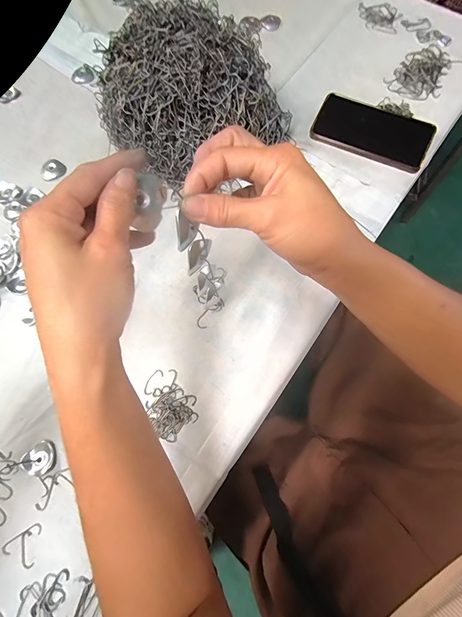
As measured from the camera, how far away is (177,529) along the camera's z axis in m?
0.20

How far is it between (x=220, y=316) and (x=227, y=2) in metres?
0.60

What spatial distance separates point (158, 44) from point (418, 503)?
0.59 metres

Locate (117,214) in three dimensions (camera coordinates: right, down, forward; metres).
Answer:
(-0.065, -0.054, 0.176)

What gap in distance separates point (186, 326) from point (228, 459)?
16.6 cm

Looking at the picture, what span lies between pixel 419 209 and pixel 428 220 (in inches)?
2.38

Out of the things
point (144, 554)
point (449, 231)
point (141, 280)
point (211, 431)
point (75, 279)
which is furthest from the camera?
point (449, 231)

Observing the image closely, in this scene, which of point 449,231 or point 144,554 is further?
point 449,231

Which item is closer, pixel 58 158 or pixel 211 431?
pixel 211 431

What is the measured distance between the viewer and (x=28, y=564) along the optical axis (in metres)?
0.33

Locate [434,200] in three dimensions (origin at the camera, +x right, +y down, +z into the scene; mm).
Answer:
(837, -441, 1266)

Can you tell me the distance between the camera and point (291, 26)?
21.39 inches

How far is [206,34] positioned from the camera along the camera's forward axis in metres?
0.37

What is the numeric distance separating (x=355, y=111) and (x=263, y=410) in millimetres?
456

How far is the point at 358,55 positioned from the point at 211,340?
539mm

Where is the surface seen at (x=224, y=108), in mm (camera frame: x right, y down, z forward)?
(-8, -253, 390)

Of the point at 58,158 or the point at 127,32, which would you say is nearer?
the point at 127,32

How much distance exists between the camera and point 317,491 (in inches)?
15.76

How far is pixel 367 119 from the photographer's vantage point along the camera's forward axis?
18.31 inches

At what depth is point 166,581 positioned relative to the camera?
18.7 cm

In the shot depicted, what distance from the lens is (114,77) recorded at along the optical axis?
15.36 inches

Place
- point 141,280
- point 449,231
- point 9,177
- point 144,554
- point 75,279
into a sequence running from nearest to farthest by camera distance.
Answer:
point 75,279, point 144,554, point 141,280, point 9,177, point 449,231

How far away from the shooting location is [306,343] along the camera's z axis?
1.261ft
